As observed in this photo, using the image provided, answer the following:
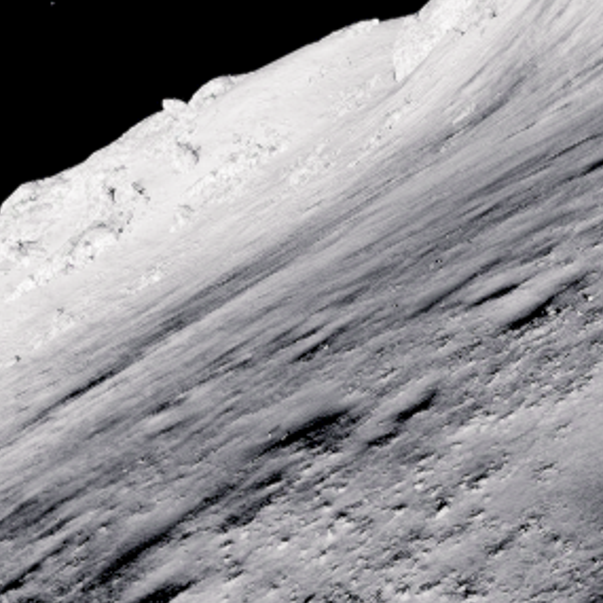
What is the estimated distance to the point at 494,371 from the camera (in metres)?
5.05

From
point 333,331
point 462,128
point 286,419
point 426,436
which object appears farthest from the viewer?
point 462,128

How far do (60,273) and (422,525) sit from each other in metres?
63.1

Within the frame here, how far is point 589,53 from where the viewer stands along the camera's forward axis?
24.5 meters

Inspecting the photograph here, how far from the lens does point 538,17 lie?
3529 cm

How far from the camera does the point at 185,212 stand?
191ft

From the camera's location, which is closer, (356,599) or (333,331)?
(356,599)

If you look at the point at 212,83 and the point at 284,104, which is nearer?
the point at 284,104

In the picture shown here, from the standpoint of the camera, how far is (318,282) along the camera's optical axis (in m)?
14.6

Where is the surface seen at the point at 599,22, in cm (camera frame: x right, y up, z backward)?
(1277, 1195, -2706)

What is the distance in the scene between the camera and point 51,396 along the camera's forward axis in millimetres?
31872

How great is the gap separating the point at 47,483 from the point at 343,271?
642 cm

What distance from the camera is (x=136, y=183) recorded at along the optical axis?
70.6 metres

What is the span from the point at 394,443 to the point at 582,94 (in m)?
17.8

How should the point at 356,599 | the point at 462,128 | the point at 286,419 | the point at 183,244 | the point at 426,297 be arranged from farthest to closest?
the point at 183,244 > the point at 462,128 > the point at 426,297 > the point at 286,419 > the point at 356,599

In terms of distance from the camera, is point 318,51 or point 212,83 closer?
point 318,51

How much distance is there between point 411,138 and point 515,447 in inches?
1444

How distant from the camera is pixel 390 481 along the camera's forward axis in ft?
14.5

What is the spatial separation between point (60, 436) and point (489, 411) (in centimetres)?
1456

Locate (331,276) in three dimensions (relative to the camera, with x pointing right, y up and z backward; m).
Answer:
(0.71, 0.56, -14.36)

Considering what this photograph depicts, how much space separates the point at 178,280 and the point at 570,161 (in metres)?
37.8

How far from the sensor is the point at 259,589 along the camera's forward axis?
13.6 ft

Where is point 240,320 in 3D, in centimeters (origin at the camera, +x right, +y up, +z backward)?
(-133, -42, -1638)
